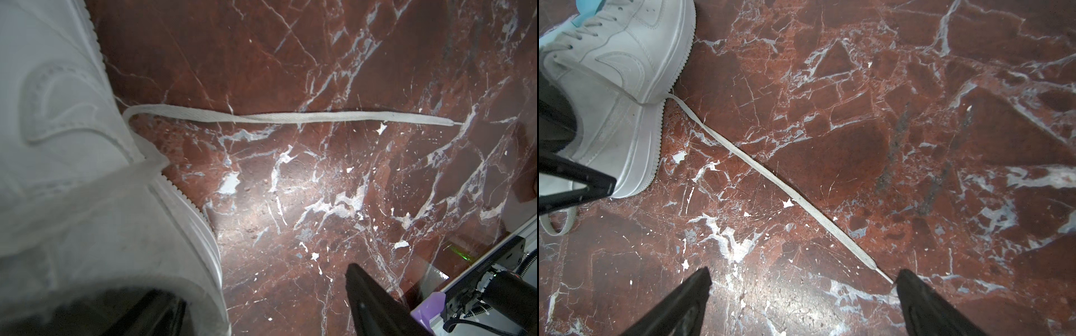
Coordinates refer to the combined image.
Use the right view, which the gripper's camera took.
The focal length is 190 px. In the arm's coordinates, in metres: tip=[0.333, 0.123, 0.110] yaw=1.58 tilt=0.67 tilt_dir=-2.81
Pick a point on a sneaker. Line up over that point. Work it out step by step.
Sneaker: at (619, 86)
Spot straight below the gripper: (823, 239)
Gap right in the image ~ -0.200 m
Gap up in the image ~ 0.147 m
Image right, in the arm's axes = (cos(yaw), sin(yaw)) = (cos(1.58), sin(1.58)) = (-0.009, 1.000)
Image up, in the arm's axes = (-sin(yaw), cos(yaw)) = (-1.000, -0.009)
Move = gap right * image right + gap up * image up = -0.200 * (-0.009, 1.000) + 0.147 * (-1.000, -0.009) = (-0.145, -0.201) m
Target = tip + move = (0.333, 0.123) + (-0.145, -0.201) = (0.188, -0.078) m
Length of the move = sqrt((-0.145)**2 + (-0.201)**2) = 0.248 m
Lined up to begin with (within 0.02 m)? 0.248 >= 0.02, so no
